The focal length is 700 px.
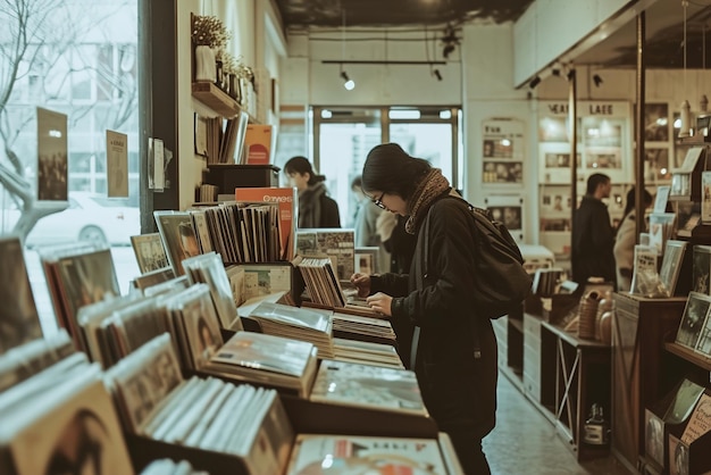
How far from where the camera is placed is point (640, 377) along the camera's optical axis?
3498 millimetres

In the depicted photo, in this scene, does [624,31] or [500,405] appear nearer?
[500,405]

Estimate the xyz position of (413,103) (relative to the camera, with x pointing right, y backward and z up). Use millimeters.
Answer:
(718, -8609, 1639)

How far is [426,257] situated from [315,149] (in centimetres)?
656

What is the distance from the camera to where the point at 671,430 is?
320 centimetres

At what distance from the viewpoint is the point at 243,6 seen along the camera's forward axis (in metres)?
5.29

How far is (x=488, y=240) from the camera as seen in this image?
2260 millimetres

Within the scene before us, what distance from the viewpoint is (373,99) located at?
28.3ft

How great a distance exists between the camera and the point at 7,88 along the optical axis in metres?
1.75

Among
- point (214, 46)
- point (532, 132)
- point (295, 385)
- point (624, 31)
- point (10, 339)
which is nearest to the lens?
point (10, 339)

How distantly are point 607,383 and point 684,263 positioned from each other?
1.02 metres

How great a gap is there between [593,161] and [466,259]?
6.65m

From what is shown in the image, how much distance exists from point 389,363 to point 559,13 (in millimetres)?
5394

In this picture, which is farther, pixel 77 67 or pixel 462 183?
pixel 462 183

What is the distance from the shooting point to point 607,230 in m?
6.24

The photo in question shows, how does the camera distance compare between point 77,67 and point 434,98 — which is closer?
point 77,67

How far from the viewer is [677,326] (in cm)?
346

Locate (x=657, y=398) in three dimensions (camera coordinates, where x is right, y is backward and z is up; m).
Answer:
(1.50, -3.49, -0.80)

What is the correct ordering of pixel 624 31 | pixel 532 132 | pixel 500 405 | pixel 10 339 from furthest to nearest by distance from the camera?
pixel 532 132, pixel 624 31, pixel 500 405, pixel 10 339

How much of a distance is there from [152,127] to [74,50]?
0.87 metres

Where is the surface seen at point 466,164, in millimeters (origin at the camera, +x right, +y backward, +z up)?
(1335, -8453, 883)

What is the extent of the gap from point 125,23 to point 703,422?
9.59ft

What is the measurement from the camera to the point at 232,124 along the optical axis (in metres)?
4.03
